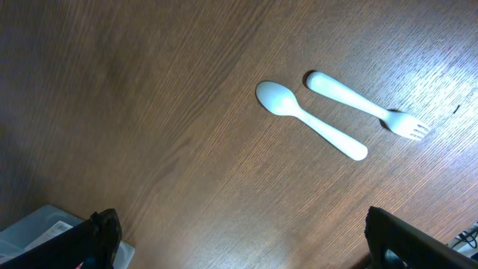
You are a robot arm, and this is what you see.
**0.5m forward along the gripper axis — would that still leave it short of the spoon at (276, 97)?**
No

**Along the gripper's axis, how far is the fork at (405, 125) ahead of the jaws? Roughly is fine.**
0.19m

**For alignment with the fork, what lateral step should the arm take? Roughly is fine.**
Right: 0.19m

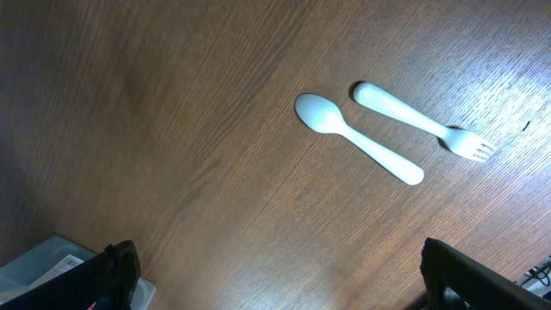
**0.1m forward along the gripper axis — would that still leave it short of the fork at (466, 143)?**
Yes

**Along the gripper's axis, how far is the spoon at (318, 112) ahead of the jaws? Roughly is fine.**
0.20m

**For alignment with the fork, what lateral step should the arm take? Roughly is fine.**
Right: 0.19m

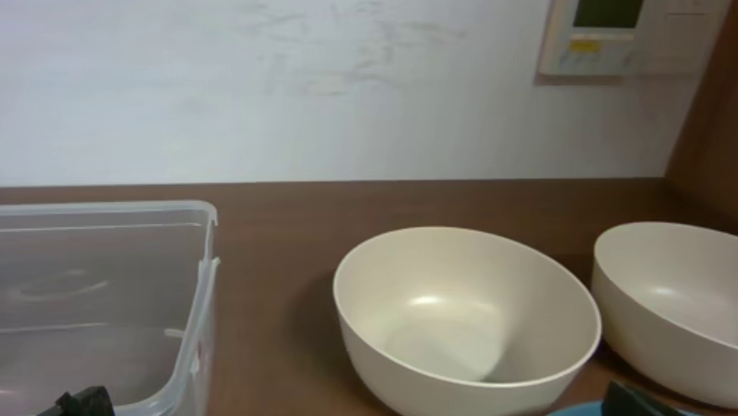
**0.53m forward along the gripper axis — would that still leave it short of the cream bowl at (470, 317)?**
No

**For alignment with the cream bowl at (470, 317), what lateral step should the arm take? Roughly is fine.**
Right: 0.10m

